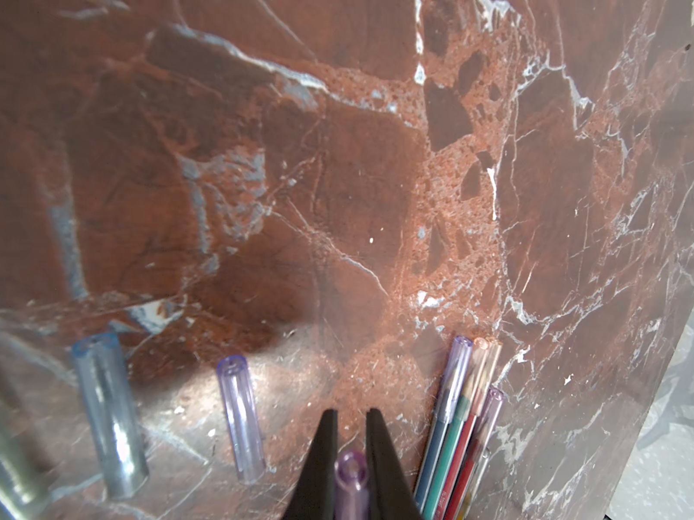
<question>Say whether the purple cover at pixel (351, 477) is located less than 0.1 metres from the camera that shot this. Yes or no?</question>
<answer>Yes.</answer>
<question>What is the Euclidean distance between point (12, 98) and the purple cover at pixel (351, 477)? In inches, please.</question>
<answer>Approx. 4.4 inches.</answer>
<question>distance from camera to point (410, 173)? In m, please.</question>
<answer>Approx. 0.121 metres.</answer>
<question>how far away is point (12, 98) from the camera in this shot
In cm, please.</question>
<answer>Approx. 6.4 centimetres.</answer>
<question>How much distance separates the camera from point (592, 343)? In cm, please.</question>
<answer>Approx. 27.7 centimetres.</answer>
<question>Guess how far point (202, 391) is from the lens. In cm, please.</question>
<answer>Approx. 10.0 centimetres.</answer>
